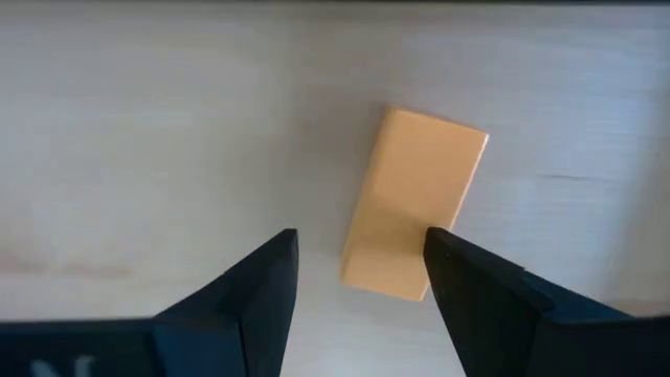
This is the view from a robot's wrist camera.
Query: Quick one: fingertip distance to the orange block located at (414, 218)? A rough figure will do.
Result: 2 centimetres
